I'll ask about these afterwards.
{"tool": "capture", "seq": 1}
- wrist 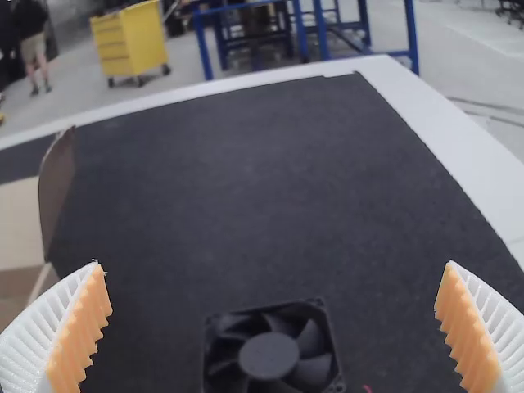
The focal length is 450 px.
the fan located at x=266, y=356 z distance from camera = 0.30 m
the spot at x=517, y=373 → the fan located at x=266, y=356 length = 0.23 m
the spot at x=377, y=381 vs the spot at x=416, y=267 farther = the spot at x=416, y=267
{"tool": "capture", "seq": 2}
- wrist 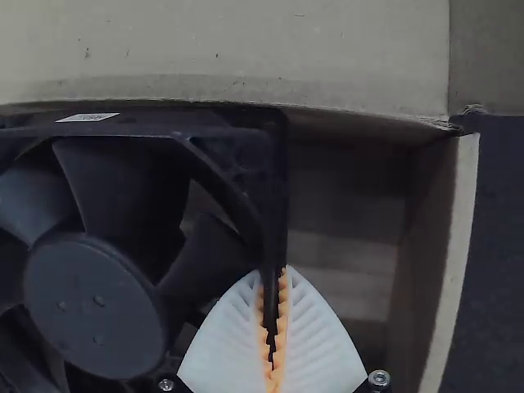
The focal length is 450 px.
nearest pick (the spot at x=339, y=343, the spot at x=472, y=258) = the spot at x=339, y=343
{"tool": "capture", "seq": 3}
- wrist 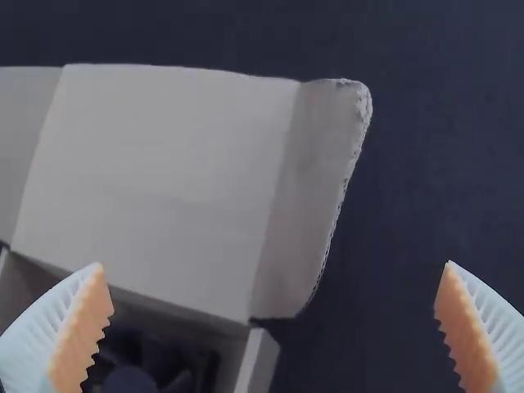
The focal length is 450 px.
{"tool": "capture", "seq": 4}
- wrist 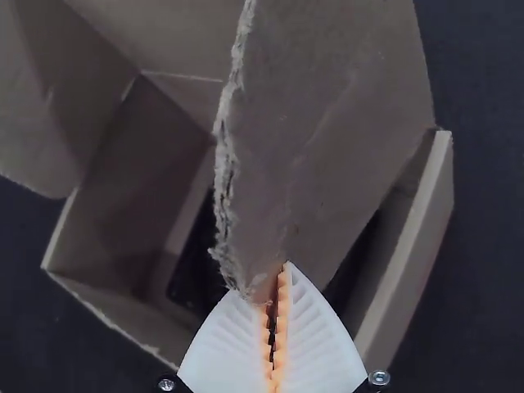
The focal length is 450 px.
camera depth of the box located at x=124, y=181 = 0.25 m
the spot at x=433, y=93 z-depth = 0.26 m
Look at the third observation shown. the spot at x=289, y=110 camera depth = 0.23 m
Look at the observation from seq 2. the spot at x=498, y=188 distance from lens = 0.18 m
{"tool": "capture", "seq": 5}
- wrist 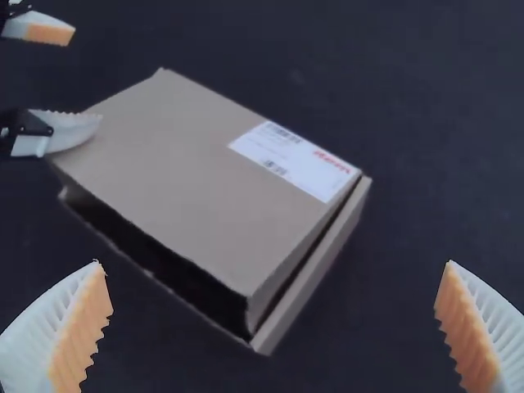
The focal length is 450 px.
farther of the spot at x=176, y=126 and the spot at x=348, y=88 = the spot at x=348, y=88
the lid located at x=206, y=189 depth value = 0.25 m
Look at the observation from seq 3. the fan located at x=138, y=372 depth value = 0.26 m
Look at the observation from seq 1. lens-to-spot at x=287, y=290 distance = 0.39 m
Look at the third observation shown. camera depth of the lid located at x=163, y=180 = 0.23 m
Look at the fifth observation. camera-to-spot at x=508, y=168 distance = 0.37 m
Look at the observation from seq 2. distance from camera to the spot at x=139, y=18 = 0.20 m
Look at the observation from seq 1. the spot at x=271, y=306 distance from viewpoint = 0.34 m
